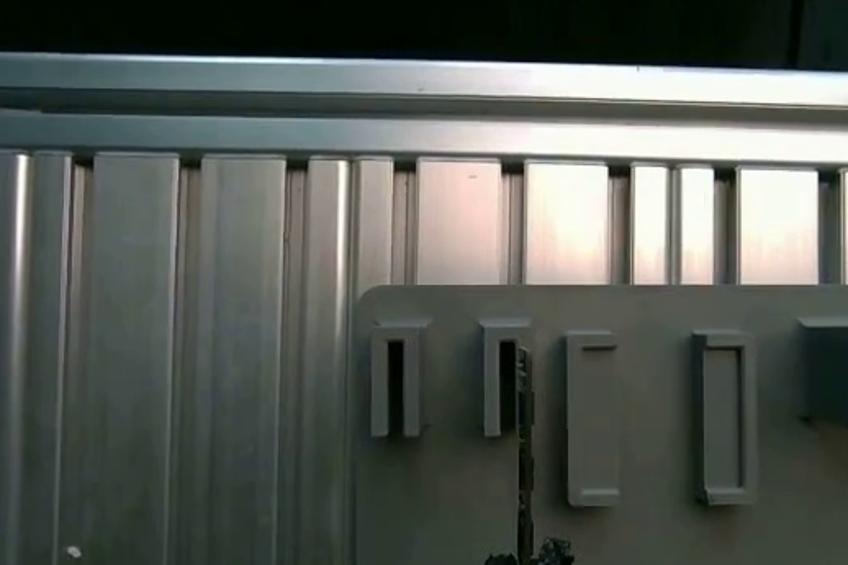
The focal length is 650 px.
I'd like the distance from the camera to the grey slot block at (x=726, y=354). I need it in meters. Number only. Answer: 0.223
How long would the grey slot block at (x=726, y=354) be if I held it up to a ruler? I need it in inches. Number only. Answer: 2.3
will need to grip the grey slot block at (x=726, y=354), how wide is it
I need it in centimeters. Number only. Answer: 2.1
